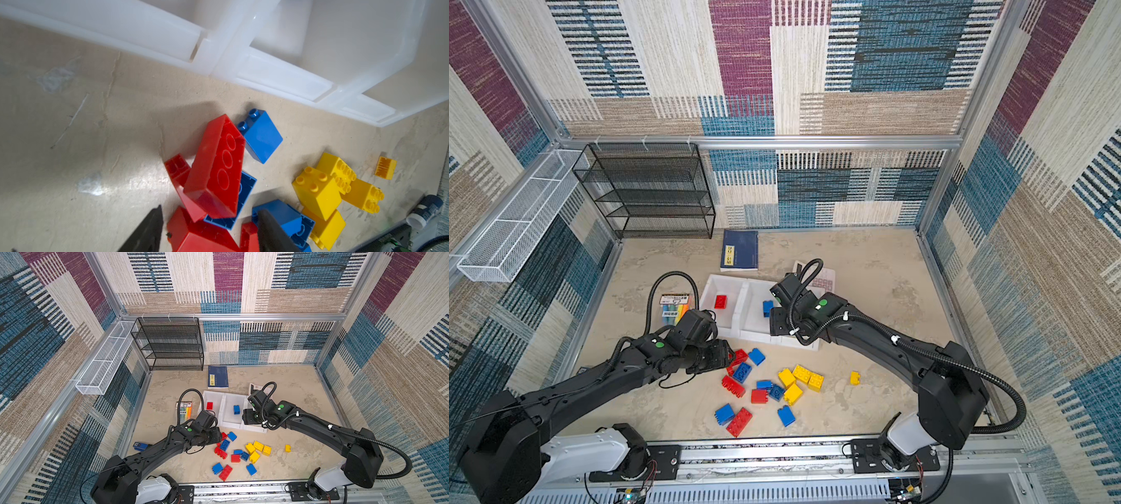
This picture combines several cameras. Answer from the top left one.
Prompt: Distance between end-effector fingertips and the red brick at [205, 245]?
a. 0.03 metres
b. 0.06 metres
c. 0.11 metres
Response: b

